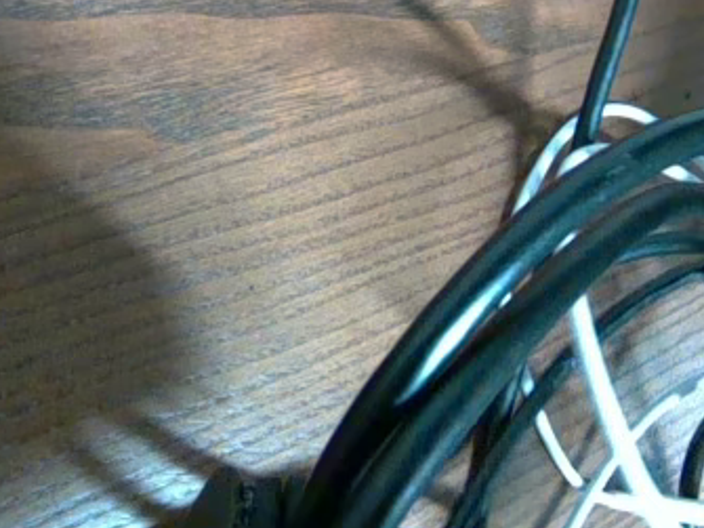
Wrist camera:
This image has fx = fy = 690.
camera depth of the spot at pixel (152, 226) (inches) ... 4.6
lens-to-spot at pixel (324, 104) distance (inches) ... 5.4
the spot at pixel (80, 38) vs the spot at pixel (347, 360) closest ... spot at pixel (80, 38)
